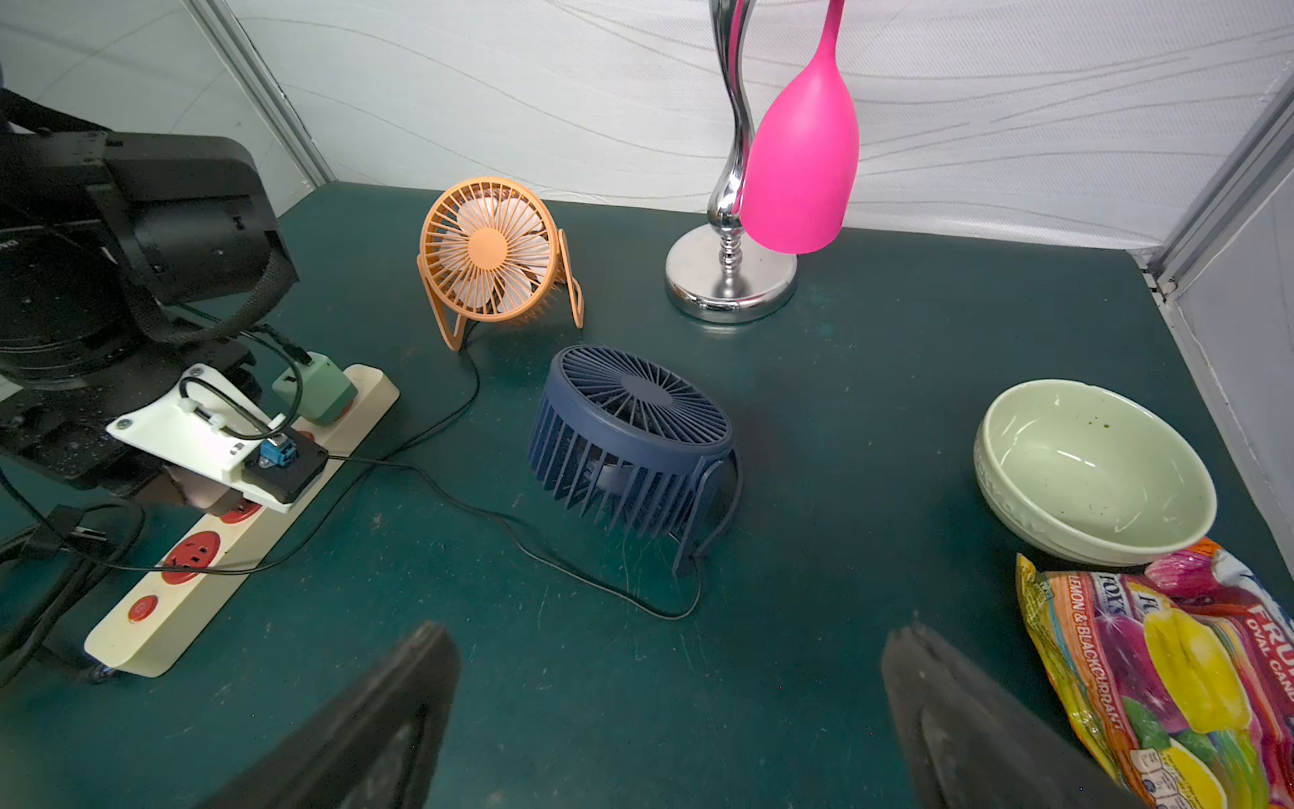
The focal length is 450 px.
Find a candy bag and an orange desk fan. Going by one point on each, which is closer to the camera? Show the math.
Candy bag: pixel (1166, 650), depth ≈ 22.0 cm
Orange desk fan: pixel (496, 257), depth ≈ 43.1 cm
Depths: 22.0 < 43.1
Closer to the camera: candy bag
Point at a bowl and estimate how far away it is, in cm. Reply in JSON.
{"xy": [1089, 476], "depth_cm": 31.8}
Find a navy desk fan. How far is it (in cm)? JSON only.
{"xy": [631, 439], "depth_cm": 24.7}
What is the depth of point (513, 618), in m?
0.32
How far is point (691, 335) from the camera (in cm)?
47.1
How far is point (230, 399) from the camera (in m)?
0.26
